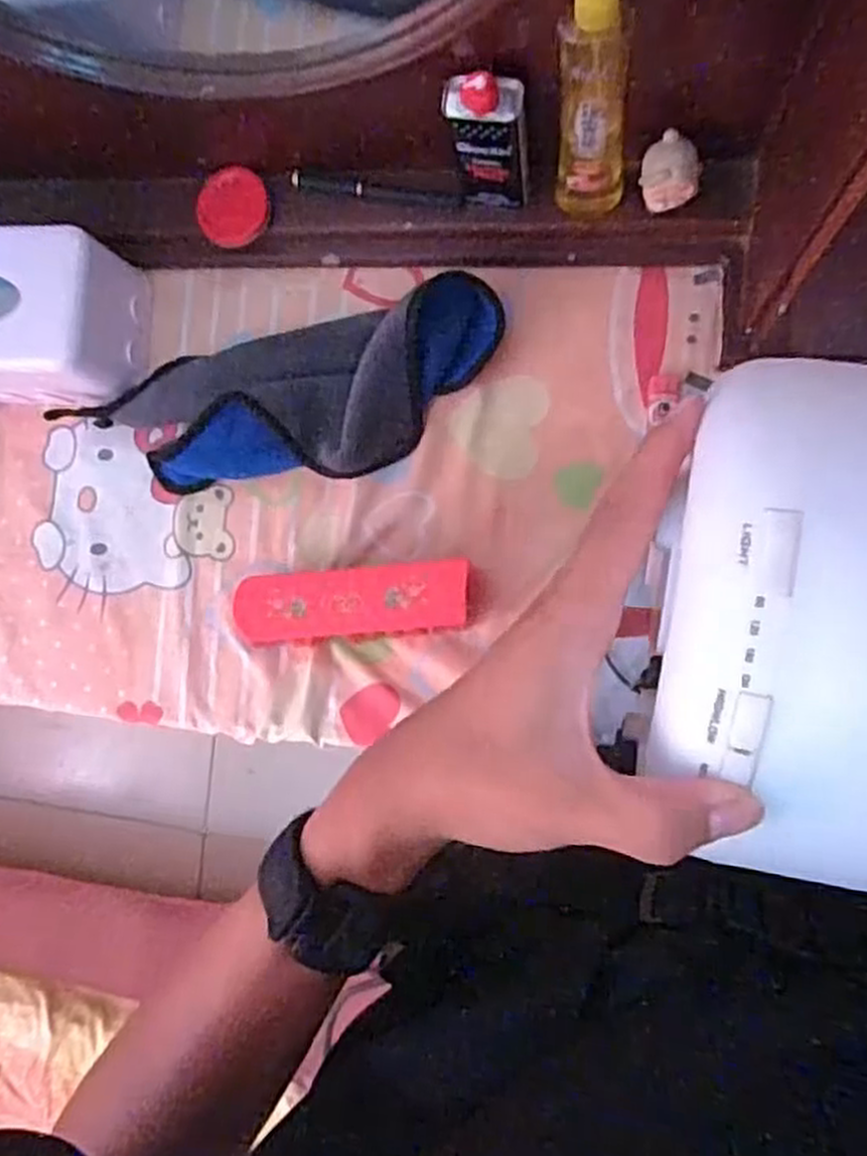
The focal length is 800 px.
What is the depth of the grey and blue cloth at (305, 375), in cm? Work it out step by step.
Opposite edges: (48, 419), (480, 279)
Real span ≈ 38.1 cm
Apparent span = √((480 - 48)² + (419 - 279)²) = 454 px
Depth = focal length × real span / apparent span = 800 × 38.1 / 454 = 67.1 cm
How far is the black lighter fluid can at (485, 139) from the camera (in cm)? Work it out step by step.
Opposite edges: (482, 71), (487, 206)
Real span ≈ 9.7 cm
Apparent span = √((487 - 482)² + (206 - 71)²) = 135 px
Depth = focal length × real span / apparent span = 800 × 9.7 / 135 = 57.5 cm
